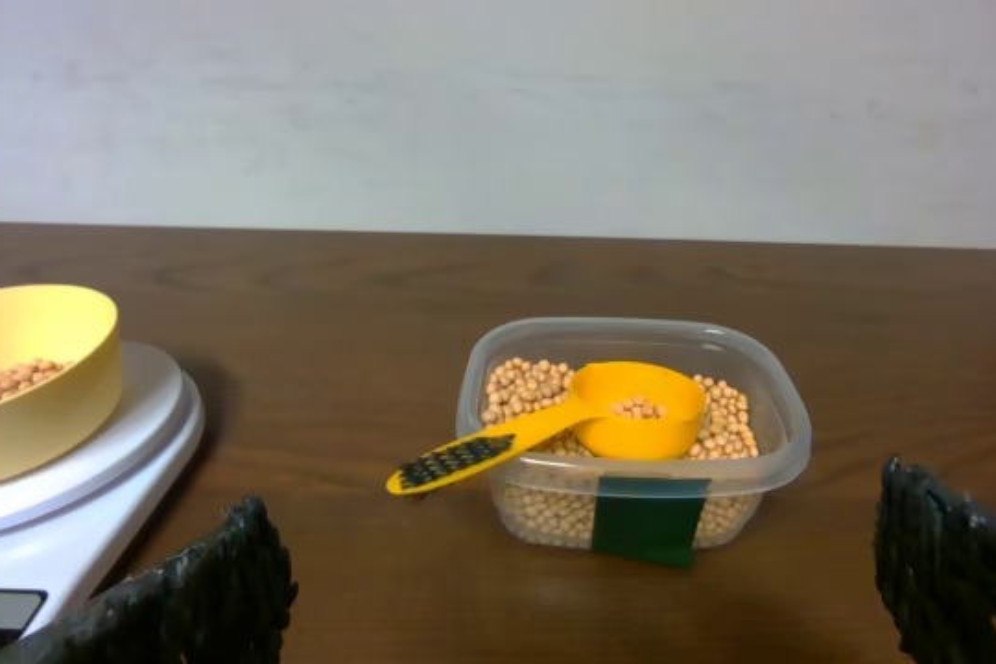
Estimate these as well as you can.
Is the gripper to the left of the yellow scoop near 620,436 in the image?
yes

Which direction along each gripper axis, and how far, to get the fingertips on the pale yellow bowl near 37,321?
283 millimetres left, then 58 millimetres down, then 219 millimetres forward

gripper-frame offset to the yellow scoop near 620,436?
26 millimetres right, then 80 millimetres down, then 147 millimetres forward

